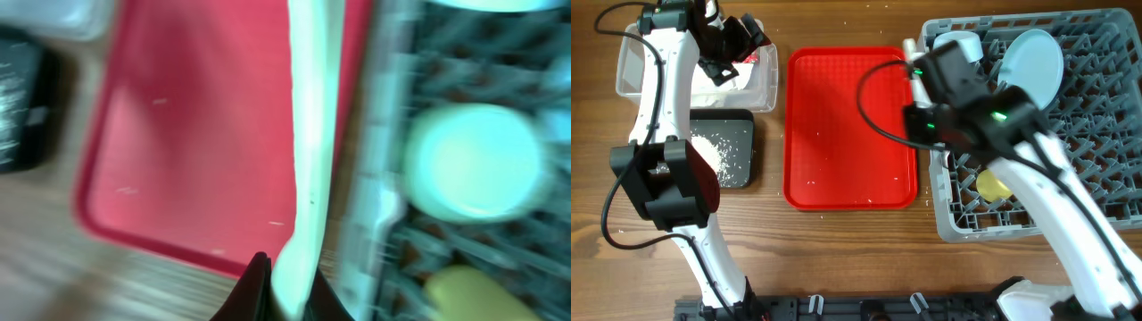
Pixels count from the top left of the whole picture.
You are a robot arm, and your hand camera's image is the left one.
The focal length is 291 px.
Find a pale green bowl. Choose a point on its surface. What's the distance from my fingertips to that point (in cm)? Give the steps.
Where the fingertips would meet: at (282, 265), depth ≈ 9.5 cm
Pale green bowl: at (473, 160), depth ≈ 24.1 cm
Forward = object depth − fingertip depth = 24.1 − 9.5 = 14.6 cm
Right of the fingertips ≈ 16.0 cm
Down from the fingertips ≈ -3.4 cm
Distance = √(forward² + right² + down²) = √(14.6² + 16.0² + (-3.4)²) = 21.9 cm
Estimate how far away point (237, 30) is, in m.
0.36
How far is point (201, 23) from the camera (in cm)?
36.8
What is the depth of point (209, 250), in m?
0.35
